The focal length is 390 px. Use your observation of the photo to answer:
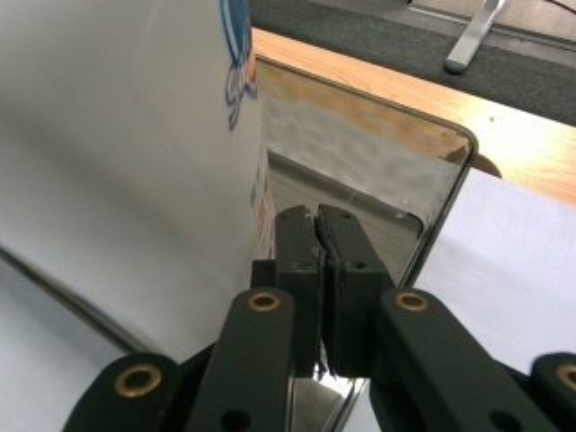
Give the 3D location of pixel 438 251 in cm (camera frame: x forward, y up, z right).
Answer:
(22.8, -2.0, 8.6)

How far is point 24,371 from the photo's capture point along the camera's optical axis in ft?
0.65

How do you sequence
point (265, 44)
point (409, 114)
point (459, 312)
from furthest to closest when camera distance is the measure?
point (265, 44) > point (459, 312) > point (409, 114)

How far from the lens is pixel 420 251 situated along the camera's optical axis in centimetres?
20.9

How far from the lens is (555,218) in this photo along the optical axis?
0.776ft

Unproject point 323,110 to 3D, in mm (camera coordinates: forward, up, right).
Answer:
(214, 58, 19)

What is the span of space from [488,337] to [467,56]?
1267 millimetres

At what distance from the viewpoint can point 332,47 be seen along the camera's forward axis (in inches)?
53.19

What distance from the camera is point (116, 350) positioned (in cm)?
20.4

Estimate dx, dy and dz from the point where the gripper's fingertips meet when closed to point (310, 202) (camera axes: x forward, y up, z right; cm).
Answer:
(13.5, 1.5, 0.8)

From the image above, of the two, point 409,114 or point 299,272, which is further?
point 409,114

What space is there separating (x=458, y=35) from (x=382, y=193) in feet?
4.49

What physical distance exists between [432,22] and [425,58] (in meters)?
0.20

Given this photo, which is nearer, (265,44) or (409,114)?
(409,114)

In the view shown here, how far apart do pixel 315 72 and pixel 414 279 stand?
8.14 inches

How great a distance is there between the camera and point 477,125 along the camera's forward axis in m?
0.30

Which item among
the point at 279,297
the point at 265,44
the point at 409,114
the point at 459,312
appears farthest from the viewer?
the point at 265,44

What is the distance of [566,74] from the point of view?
1.23 m

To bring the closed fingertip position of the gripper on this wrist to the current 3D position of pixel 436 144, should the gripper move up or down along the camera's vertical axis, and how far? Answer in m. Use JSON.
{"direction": "up", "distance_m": 0.041}

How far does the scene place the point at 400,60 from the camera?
4.252 feet

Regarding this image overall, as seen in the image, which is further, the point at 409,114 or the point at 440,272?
the point at 440,272

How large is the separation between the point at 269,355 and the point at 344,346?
0.086ft

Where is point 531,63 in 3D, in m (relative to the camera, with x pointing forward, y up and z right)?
(1.258, 0.486, 0.777)

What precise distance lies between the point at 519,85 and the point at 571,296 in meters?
1.23

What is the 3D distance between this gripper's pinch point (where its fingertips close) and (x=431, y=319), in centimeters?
5.1

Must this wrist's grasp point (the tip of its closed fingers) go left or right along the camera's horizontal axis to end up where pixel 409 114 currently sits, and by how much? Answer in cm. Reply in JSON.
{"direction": "right", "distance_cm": 5.1}

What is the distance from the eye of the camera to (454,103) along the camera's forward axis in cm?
31.8
